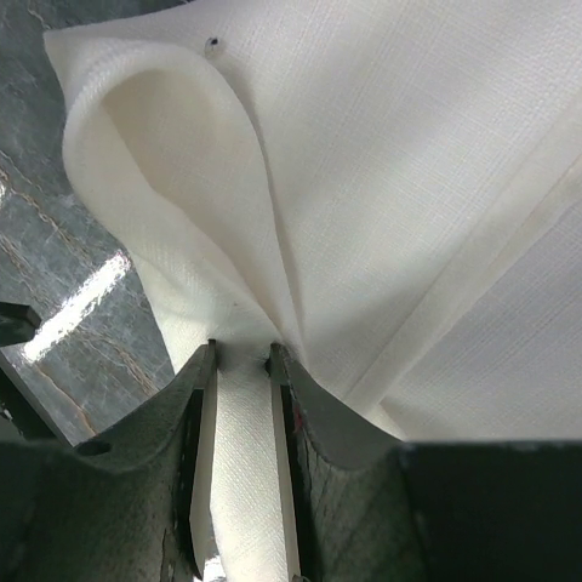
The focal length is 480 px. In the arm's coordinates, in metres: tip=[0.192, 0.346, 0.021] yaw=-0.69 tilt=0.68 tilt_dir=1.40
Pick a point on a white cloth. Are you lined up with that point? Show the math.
White cloth: at (392, 188)
Spot straight below the gripper: (247, 355)
Error right in the image ≈ 0.041 m
Error up in the image ≈ 0.053 m
Image right, in the arm's axes = (cos(yaw), sin(yaw)) = (cos(-0.69), sin(-0.69)) = (0.771, -0.637)
Image up, in the arm's axes = (-sin(yaw), cos(yaw)) = (0.637, 0.771)
Move = error right × image right + error up × image up = 0.041 × (0.771, -0.637) + 0.053 × (0.637, 0.771) = (0.065, 0.015) m
Target = tip + move = (0.192, 0.346) + (0.065, 0.015) = (0.257, 0.361) m
Length of the move = √(0.065² + 0.015²) = 0.067 m
Lined up (within 0.02 m)? 0.067 ≥ 0.02, so no
